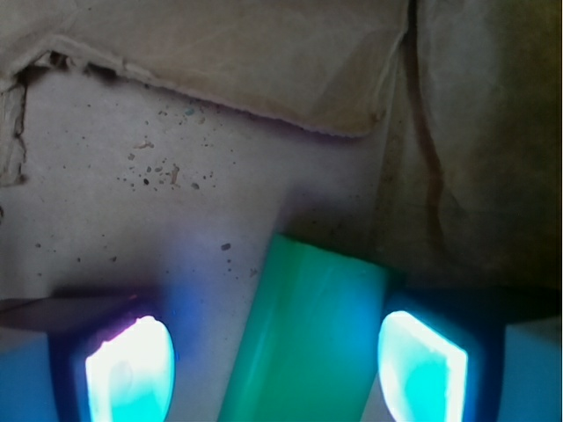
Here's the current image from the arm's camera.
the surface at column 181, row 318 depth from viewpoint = 82 millimeters.
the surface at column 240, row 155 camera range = 82 millimeters.
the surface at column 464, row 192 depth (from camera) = 88 millimeters.
